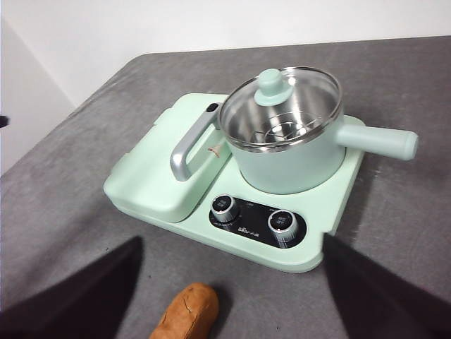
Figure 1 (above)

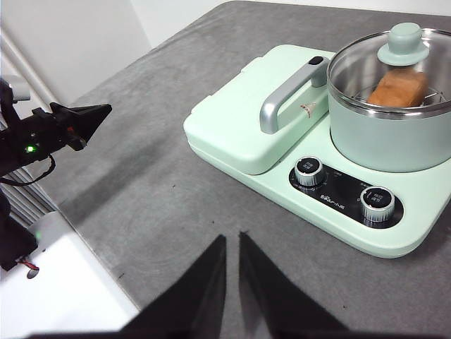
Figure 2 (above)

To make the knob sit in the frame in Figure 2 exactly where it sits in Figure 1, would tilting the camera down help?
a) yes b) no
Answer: b)
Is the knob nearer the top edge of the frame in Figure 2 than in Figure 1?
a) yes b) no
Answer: a)
